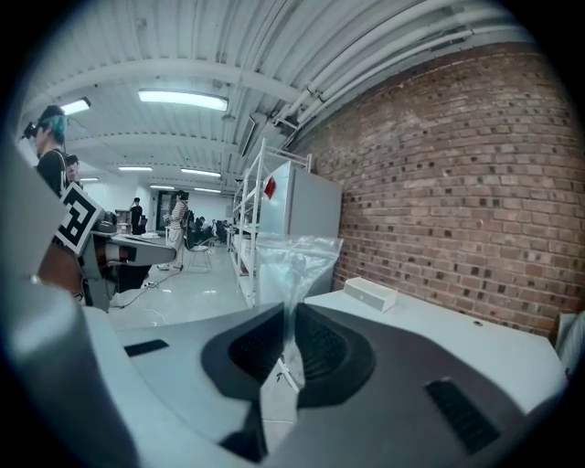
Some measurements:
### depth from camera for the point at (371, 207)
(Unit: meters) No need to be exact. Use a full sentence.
The picture puts the point at (371, 207) at a depth of 1.0 m.

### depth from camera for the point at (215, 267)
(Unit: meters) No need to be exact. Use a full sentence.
The picture puts the point at (215, 267) at a depth of 2.9 m.

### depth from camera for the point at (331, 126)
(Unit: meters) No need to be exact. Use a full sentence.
The picture puts the point at (331, 126) at a depth of 1.4 m.

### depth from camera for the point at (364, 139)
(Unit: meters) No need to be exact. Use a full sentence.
The picture puts the point at (364, 139) at a depth of 1.0 m.

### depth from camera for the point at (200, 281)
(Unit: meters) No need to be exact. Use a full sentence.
The picture puts the point at (200, 281) at a depth of 2.1 m.

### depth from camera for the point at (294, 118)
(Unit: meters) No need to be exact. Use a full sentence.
The picture puts the point at (294, 118) at a depth of 1.6 m.

